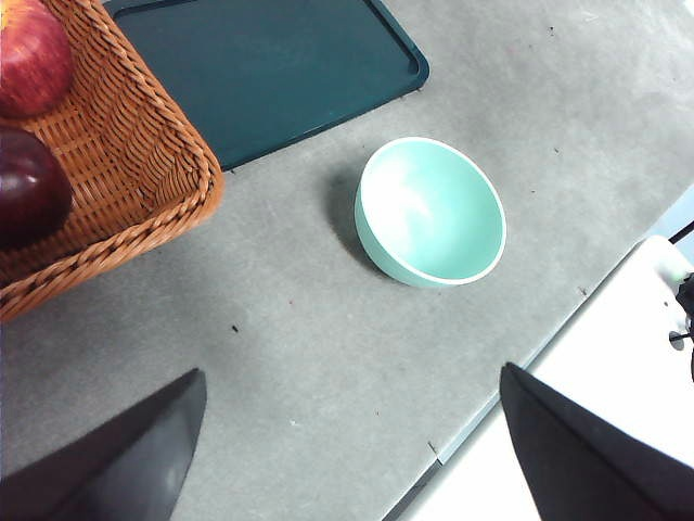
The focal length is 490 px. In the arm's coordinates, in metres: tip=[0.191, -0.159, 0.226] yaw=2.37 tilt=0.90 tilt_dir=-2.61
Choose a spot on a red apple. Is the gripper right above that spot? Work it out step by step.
Red apple: at (35, 185)
Going straight down, the gripper lands at: (248, 470)
Offset right in the image ~ -0.131 m
Offset up in the image ~ 0.123 m
Image right, in the arm's axes = (cos(yaw), sin(yaw)) = (cos(2.37), sin(2.37)) = (-0.717, 0.697)
Image up, in the arm's axes = (-sin(yaw), cos(yaw)) = (-0.697, -0.717)
Move = offset right * image right + offset up * image up = -0.131 * (-0.717, 0.697) + 0.123 * (-0.697, -0.717) = (0.008, -0.179) m
New position = tip + move = (0.191, -0.159) + (0.008, -0.179) = (0.199, -0.338) m
Distance to move = sqrt(0.008**2 + (-0.179)**2) = 0.179 m
Lined up (within 0.02 m)? 0.179 >= 0.02, so no
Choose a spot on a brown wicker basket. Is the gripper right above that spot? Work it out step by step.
Brown wicker basket: at (143, 173)
Going straight down, the gripper lands at: (248, 470)
Offset right in the image ~ -0.091 m
Offset up in the image ~ 0.174 m
Image right, in the arm's axes = (cos(yaw), sin(yaw)) = (cos(2.37), sin(2.37)) = (-0.717, 0.697)
Image up, in the arm's axes = (-sin(yaw), cos(yaw)) = (-0.697, -0.717)
Move = offset right * image right + offset up * image up = -0.091 * (-0.717, 0.697) + 0.174 * (-0.697, -0.717) = (-0.056, -0.188) m
New position = tip + move = (0.191, -0.159) + (-0.056, -0.188) = (0.135, -0.347) m
Distance to move = sqrt((-0.056)**2 + (-0.188)**2) = 0.196 m
Lined up (within 0.02 m)? 0.196 >= 0.02, so no
